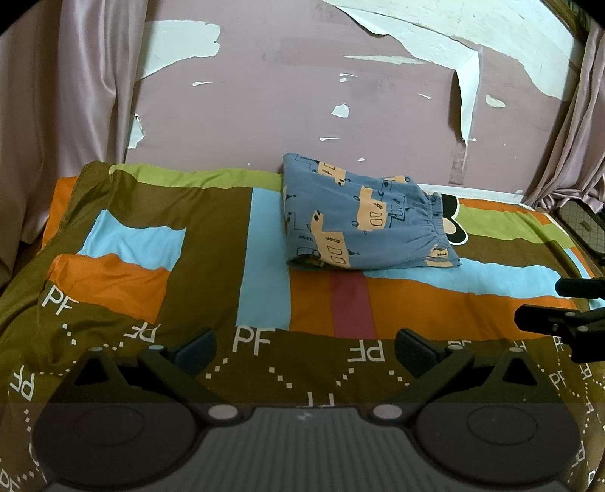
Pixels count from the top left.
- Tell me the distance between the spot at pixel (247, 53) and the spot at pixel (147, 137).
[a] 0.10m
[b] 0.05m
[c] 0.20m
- [c] 0.20m
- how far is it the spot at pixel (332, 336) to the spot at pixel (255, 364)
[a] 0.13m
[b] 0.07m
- [b] 0.07m
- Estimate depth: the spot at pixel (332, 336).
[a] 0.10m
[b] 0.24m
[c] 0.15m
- [b] 0.24m
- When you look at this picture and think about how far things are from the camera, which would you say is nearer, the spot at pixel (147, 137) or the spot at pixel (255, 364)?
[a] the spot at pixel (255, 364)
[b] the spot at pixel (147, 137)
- [a] the spot at pixel (255, 364)
